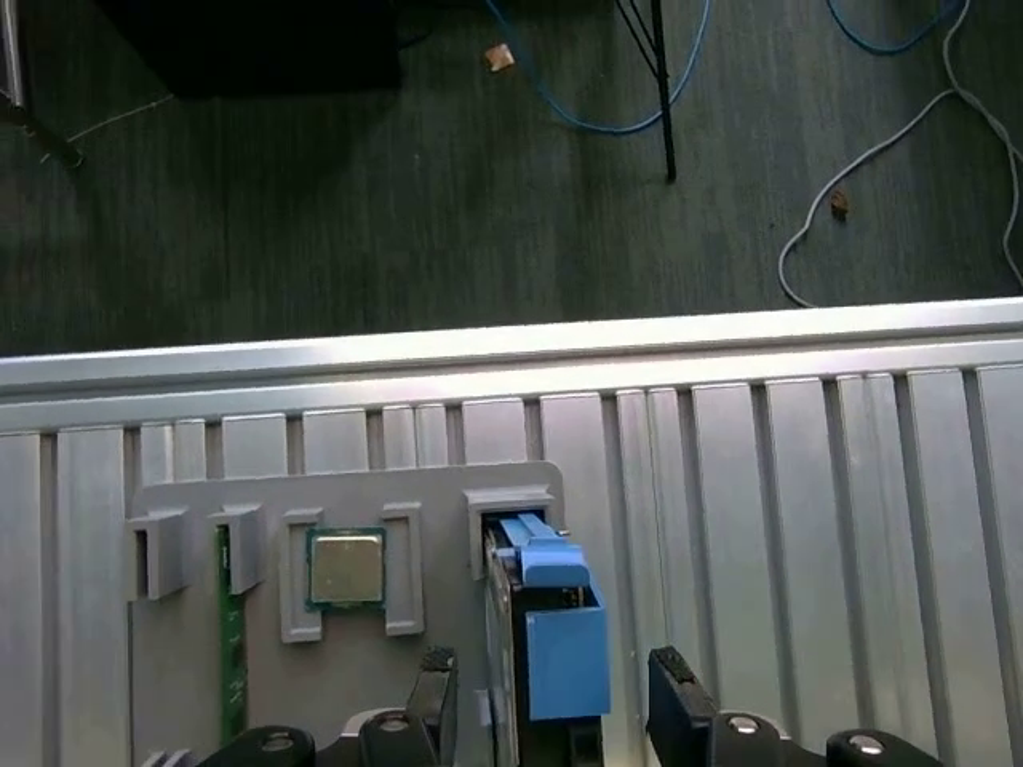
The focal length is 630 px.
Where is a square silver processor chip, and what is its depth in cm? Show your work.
Pixel: (346, 558)
Edge pixels: (346, 529), (346, 606)
Size in pixels = 606 - 529 = 77 px
True size ≈ 3.4 cm
Distance from the camera = focal length × true size / size in pixels = 630 × 3.4 / 77 = 27.8 cm
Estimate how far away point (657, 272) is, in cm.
116.9
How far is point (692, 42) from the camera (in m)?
1.228
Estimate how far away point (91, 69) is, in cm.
113.0
